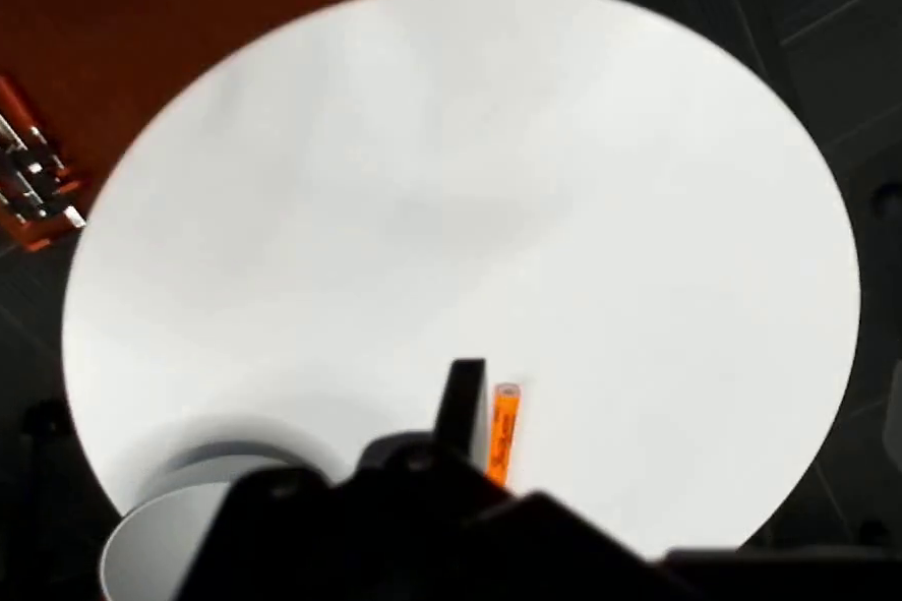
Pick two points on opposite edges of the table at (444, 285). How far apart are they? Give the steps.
Real size ≈ 56.2 cm
Endpoints: (61, 341), (850, 226)
Apparent size = √((850 - 61)² + (341 - 226)²) = 797 px
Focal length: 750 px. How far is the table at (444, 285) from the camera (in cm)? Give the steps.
Depth = focal length · real size / apparent size = 750 · 56.2 / 797 = 52.9 cm
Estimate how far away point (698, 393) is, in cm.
62.5
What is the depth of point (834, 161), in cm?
142.4
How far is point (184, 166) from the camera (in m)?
0.467
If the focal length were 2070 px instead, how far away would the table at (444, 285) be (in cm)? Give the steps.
Depth = focal length · real size / apparent size = 2070 · 56.2 / 797 = 146.0 cm
